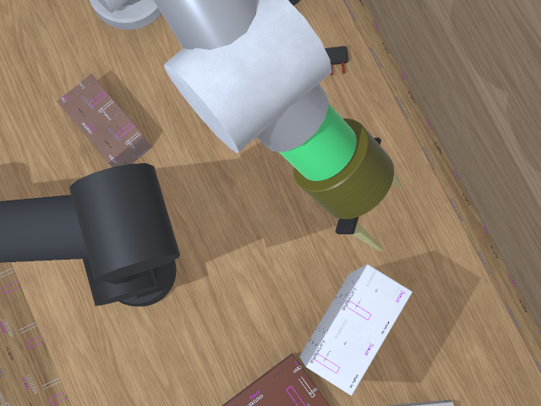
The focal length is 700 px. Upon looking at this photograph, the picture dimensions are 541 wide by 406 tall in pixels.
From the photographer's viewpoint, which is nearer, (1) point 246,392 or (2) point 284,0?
(2) point 284,0

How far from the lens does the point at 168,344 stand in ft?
3.41

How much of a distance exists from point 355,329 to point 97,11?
634 millimetres

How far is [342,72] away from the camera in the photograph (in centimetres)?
109.3

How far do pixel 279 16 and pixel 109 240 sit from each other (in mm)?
238

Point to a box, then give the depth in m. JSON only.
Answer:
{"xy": [104, 123], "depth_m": 1.013}

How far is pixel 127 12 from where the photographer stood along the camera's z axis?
3.554 ft

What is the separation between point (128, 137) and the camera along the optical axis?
1009 millimetres

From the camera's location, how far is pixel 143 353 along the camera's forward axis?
40.81 inches

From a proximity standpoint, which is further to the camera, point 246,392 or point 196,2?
point 246,392

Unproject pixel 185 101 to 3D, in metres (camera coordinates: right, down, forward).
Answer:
(-0.133, -0.158, 1.097)

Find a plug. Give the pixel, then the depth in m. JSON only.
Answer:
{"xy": [338, 57], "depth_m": 1.090}

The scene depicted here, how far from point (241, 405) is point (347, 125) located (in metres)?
0.50

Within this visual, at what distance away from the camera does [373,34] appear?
78.31 inches

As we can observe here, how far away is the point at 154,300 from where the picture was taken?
1.02 meters

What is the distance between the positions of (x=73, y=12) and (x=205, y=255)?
447 millimetres

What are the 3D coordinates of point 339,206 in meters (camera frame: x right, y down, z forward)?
(0.066, 0.004, 0.673)

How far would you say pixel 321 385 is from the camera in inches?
40.48

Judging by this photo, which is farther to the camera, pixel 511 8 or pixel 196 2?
pixel 511 8
